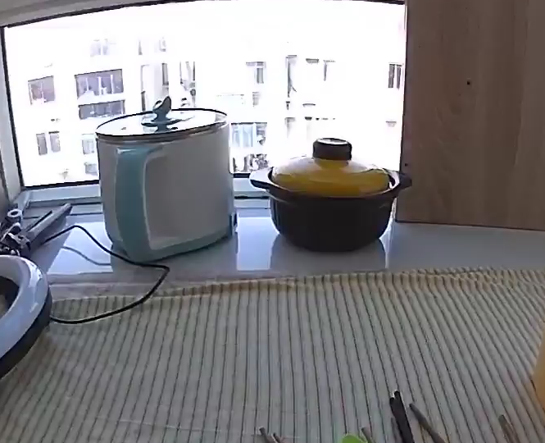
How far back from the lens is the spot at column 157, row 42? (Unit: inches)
28.7 in
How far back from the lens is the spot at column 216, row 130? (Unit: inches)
23.1 in
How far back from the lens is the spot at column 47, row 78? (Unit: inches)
29.2 in
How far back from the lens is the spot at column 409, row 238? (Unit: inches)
25.8 in
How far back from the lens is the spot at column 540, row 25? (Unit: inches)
23.7 in
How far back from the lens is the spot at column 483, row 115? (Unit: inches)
25.6 in
